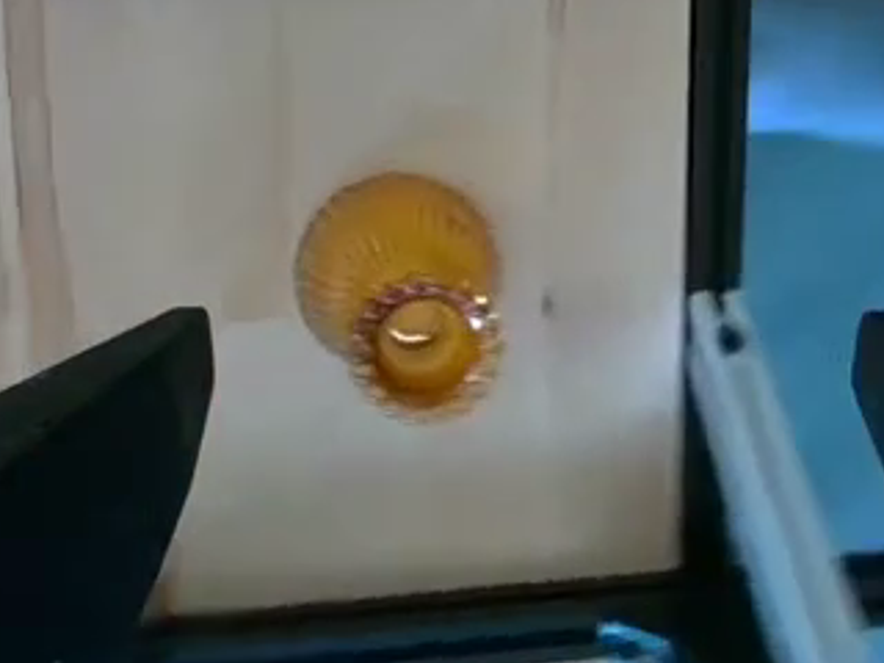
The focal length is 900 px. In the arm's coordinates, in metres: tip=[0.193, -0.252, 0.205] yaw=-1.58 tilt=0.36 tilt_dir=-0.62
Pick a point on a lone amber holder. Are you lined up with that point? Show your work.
Lone amber holder: pixel (399, 296)
Spot straight below the gripper: (363, 231)
Error right in the picture ≈ 0.008 m
Error up in the picture ≈ -0.018 m
Picture right, in the arm's axes = (cos(yaw), sin(yaw)) = (cos(-1.58), sin(-1.58)) = (-0.009, -1.000)
Picture up, in the arm's axes = (-sin(yaw), cos(yaw)) = (1.000, -0.009)
Move = error right × picture right + error up × picture up = 0.008 × (-0.009, -1.000) + (-0.018) × (1.000, -0.009) = (-0.018, -0.008) m
Target = tip + move = (0.193, -0.252) + (-0.018, -0.008) = (0.175, -0.260) m
Distance to move = √((-0.018)² + (-0.008)²) = 0.01970 m
Lined up (within 0.02 m)? 0.01970 < 0.02, so yes
